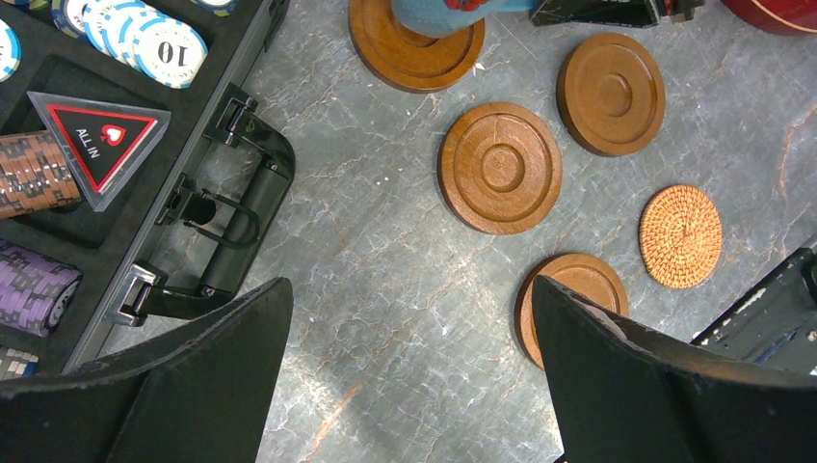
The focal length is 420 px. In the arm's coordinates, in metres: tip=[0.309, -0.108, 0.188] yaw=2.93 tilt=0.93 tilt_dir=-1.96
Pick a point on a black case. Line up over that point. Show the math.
Black case: at (92, 240)
Where the gripper would land: (359, 263)
Gap right in the picture ≈ -0.159 m
Gap up in the picture ≈ 0.018 m
Picture right, in the arm's axes = (cos(yaw), sin(yaw)) = (cos(2.93), sin(2.93)) = (-0.978, 0.210)
Picture up, in the arm's axes = (-sin(yaw), cos(yaw)) = (-0.210, -0.978)
Move = gap right · picture right + gap up · picture up = -0.159 · (-0.978, 0.210) + 0.018 · (-0.210, -0.978) = (0.152, -0.051) m
Goal = tip + move = (0.309, -0.108) + (0.152, -0.051) = (0.461, -0.159) m
Length of the move = √(0.152² + (-0.051)²) = 0.160 m
Lined up to begin with (within 0.02 m)? 0.160 ≥ 0.02, so no
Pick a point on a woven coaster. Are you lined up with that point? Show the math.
Woven coaster: at (679, 233)
Where the gripper would land: (359, 263)
Gap right in the picture ≈ 0.306 m
Gap up in the picture ≈ 0.023 m
Picture right, in the arm's axes = (cos(yaw), sin(yaw)) = (cos(2.93), sin(2.93)) = (-0.978, 0.210)
Picture up, in the arm's axes = (-sin(yaw), cos(yaw)) = (-0.210, -0.978)
Move = gap right · picture right + gap up · picture up = 0.306 · (-0.978, 0.210) + 0.023 · (-0.210, -0.978) = (-0.304, 0.042) m
Goal = tip + move = (0.309, -0.108) + (-0.304, 0.042) = (0.005, -0.066) m
Length of the move = √((-0.304)² + 0.042²) = 0.307 m
Lined up (within 0.02 m)? 0.307 ≥ 0.02, so no
